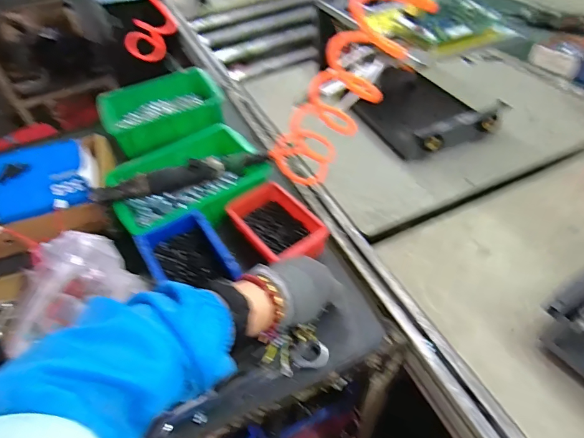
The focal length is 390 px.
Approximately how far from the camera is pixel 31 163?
2.136ft

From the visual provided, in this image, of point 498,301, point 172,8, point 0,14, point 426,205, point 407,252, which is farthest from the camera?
point 0,14

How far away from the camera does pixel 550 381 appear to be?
46.3 cm

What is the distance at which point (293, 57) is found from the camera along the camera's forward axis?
1.13 m

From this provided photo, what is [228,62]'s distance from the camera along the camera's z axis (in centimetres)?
118.8

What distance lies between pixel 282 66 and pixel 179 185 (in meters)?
0.64

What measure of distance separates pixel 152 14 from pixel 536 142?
1.18m

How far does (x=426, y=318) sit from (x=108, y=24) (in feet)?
4.10

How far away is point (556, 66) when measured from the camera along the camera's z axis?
0.91 meters

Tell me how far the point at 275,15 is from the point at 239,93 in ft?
2.06

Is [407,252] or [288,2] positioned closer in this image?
[407,252]

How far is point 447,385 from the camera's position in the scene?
1.547 feet

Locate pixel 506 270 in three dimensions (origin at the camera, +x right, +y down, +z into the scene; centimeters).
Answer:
(30.8, 7.4, 57.0)

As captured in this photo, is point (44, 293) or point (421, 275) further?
point (421, 275)

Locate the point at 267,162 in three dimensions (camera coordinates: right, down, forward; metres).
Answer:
(-0.043, -0.094, 0.651)

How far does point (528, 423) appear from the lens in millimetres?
445

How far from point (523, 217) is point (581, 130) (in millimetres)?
299

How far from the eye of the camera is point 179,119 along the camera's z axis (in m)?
0.78

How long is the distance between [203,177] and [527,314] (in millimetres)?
501

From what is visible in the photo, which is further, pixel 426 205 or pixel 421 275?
pixel 426 205

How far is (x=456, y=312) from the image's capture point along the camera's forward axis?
0.55 m

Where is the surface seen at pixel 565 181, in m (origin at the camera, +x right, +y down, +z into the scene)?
(0.457, -0.062, 0.669)

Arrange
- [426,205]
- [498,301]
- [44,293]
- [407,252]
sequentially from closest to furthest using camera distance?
1. [44,293]
2. [498,301]
3. [407,252]
4. [426,205]
